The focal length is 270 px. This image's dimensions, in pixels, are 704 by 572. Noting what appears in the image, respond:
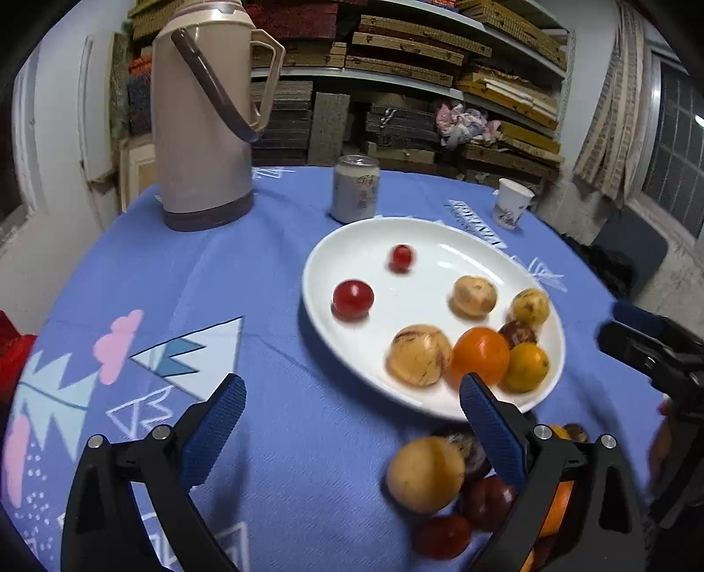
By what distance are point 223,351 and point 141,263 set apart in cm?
19.6

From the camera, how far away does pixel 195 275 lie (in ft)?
0.85

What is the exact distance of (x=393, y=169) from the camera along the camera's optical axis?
1255 millimetres

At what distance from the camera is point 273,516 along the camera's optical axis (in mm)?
115

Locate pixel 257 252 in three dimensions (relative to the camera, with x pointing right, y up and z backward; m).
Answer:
(-0.111, 0.055, -0.299)

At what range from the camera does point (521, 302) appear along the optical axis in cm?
22.5

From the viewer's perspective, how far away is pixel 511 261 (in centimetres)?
28.9

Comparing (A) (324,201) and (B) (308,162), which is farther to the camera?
(B) (308,162)

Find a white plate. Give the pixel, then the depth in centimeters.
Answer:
[320,269], 23.8 centimeters

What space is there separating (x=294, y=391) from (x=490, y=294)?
19.1cm

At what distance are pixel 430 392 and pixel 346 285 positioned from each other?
0.345ft

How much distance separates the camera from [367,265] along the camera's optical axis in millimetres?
283

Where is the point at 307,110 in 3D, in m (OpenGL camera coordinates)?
(-0.215, 0.886, -1.032)

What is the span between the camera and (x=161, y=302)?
0.22 meters

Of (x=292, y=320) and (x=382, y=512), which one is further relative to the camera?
(x=292, y=320)

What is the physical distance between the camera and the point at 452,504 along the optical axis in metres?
0.13

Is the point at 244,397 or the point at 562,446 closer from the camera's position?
the point at 562,446

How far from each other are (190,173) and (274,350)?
0.27 meters
